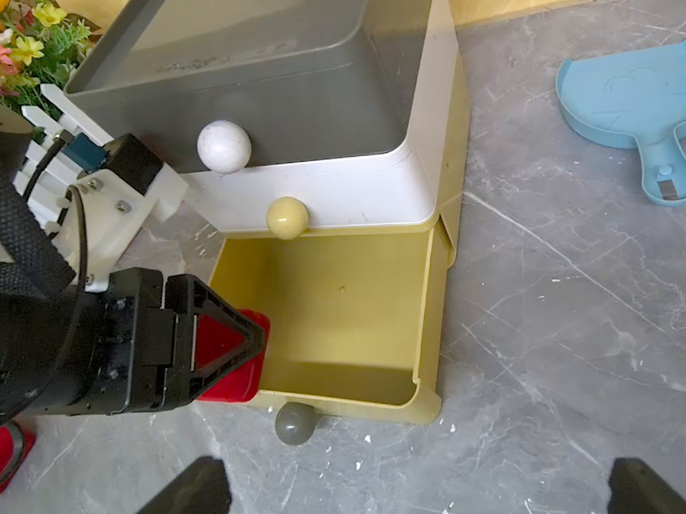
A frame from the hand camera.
How far past the fingertips, in the pointing direction, is the yellowish knob? Use centimeters. Answer in JSON. -> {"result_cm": 21.1}
Work out how far left or right the yellowish knob is from the claw. Use centimeters. Answer in JSON. Positive means right. -> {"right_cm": -8.5}
